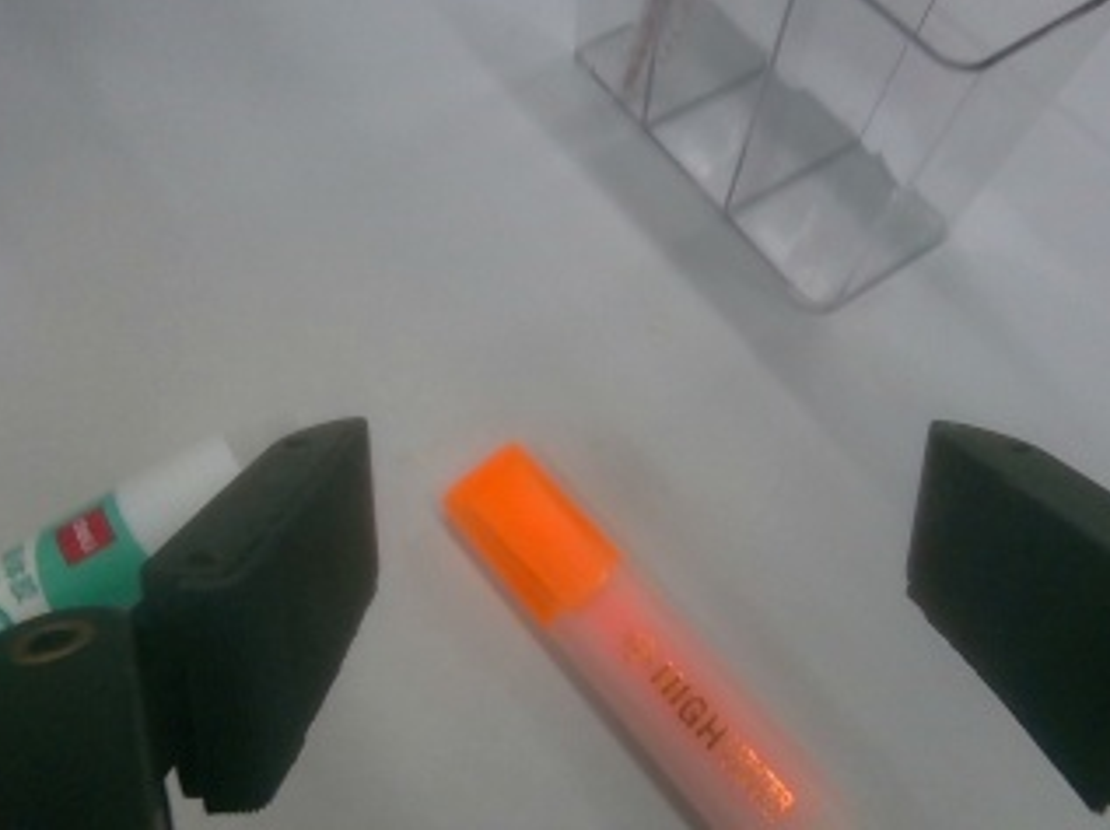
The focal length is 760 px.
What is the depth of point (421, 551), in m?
0.186
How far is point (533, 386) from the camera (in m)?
0.206
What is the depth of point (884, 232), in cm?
18.8
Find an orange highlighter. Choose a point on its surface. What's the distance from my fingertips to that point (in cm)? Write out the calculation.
Where the fingertips would meet: at (633, 454), depth ≈ 11.2 cm
Orange highlighter: at (747, 782), depth ≈ 15.2 cm
Ahead = object depth - fingertip depth = 15.2 - 11.2 = 4.0 cm
Right of the fingertips ≈ 2.6 cm
Down from the fingertips ≈ 6.8 cm
Distance = √(ahead² + right² + down²) = √(4.0² + 2.6² + 6.8²) = 8.3 cm
